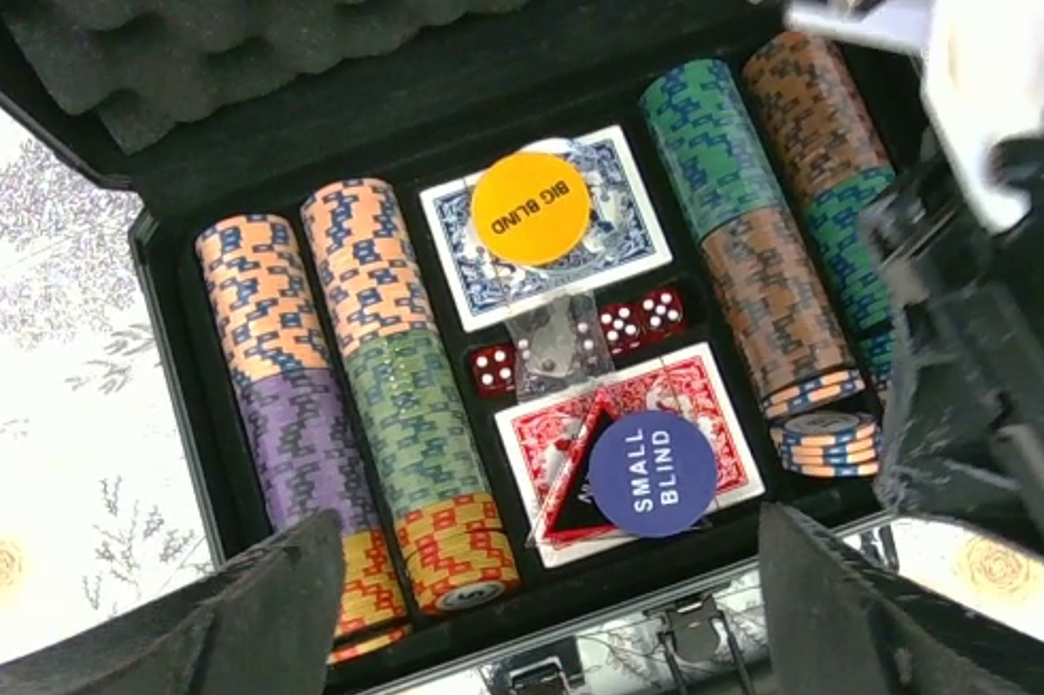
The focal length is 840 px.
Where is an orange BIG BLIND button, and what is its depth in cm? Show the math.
Position in the image: (528, 209)
Endpoints: (470, 209), (592, 209)
Apparent span = 592 - 470 = 122 px
Actual span ≈ 4.9 cm
Distance from the camera = focal length · actual span / apparent span = 840 · 4.9 / 122 = 33.7 cm
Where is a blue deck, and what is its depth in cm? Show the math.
Position in the image: (611, 266)
Endpoints: (441, 259), (646, 188)
Apparent span = √((646 - 441)² + (259 - 188)²) = 217 px
Actual span ≈ 9.0 cm
Distance from the camera = focal length · actual span / apparent span = 840 · 9.0 / 217 = 34.8 cm
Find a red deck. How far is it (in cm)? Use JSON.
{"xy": [706, 392], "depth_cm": 33.1}
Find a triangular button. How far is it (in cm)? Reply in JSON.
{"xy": [573, 472], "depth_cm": 32.1}
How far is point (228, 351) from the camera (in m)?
0.325
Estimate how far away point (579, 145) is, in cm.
34.8
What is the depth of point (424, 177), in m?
0.351
